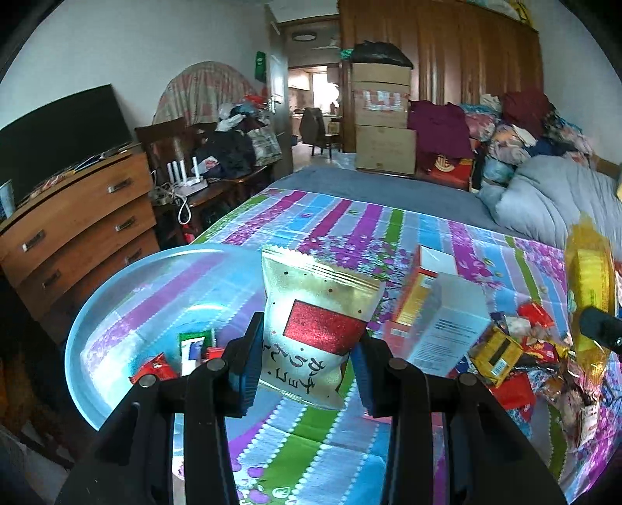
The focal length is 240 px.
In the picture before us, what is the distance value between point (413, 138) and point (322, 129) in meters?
2.895

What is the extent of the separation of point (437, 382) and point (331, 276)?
0.197 ft

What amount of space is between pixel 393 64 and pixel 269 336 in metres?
1.833

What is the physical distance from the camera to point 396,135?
4.559 feet

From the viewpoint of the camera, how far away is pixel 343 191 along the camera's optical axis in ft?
3.158

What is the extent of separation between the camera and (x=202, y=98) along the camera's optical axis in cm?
145.8

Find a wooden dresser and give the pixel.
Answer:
(78, 229)

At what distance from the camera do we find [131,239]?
87.1 centimetres

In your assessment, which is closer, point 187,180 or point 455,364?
point 455,364

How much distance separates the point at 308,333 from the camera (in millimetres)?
98

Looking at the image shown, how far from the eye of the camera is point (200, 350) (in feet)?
1.035

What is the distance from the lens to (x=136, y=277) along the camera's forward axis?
343 mm

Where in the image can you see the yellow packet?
[589, 295]

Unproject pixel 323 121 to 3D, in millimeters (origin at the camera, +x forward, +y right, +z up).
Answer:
(3853, 251, 2520)

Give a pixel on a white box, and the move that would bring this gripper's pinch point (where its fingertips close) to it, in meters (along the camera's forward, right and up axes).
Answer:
(451, 326), offset (0.066, 0.138, -0.031)

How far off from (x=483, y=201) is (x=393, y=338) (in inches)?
39.28

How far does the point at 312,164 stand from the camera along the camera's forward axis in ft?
11.324

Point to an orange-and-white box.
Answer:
(424, 288)

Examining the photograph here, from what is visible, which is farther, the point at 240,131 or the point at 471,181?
the point at 240,131

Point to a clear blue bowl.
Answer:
(128,295)

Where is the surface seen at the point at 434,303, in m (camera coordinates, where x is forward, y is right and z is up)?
(0.217, 0.126, -0.045)

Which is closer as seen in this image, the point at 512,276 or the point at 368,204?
the point at 512,276

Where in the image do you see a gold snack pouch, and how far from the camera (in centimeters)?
(317, 307), 9.8 centimeters
